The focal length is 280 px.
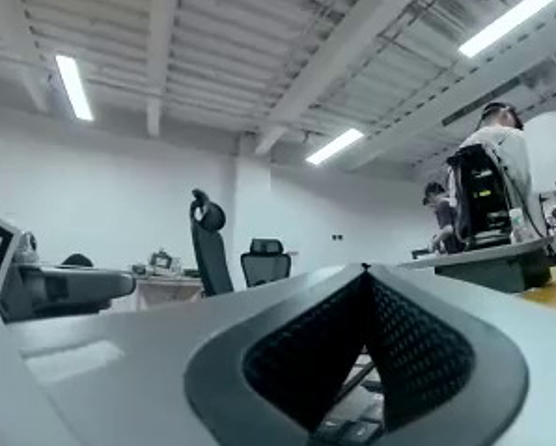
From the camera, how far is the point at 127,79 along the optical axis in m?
3.392

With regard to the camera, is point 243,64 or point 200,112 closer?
point 243,64

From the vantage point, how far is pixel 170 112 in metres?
4.056

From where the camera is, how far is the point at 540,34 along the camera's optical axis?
5.135ft

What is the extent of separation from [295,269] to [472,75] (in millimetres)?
3701

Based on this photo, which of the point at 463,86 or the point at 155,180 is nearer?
the point at 463,86

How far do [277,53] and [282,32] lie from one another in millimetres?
301

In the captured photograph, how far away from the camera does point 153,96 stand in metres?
3.286

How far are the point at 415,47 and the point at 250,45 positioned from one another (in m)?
1.734

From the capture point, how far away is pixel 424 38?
6.882 ft

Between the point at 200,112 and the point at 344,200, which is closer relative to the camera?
the point at 200,112

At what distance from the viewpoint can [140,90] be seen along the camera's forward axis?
3.588 meters

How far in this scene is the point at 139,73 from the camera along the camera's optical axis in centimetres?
325.9

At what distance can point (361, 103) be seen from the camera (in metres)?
3.371

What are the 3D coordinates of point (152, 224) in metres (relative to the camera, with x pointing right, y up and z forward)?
(-1.759, -0.079, 4.181)

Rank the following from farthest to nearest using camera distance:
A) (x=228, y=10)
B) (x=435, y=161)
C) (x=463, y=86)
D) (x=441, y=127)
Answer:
(x=435, y=161)
(x=441, y=127)
(x=463, y=86)
(x=228, y=10)

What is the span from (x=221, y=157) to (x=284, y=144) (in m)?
1.045

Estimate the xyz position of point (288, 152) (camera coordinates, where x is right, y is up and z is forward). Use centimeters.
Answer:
(14.0, 115.2, 468.0)

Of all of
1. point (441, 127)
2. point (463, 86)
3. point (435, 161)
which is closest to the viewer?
point (463, 86)

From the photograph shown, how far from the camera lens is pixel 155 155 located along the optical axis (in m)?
4.227

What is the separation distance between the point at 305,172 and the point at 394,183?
171.5 centimetres

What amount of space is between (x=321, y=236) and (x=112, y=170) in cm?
325.2

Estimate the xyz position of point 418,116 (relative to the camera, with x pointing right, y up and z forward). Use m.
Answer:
(1.900, 1.414, 3.369)
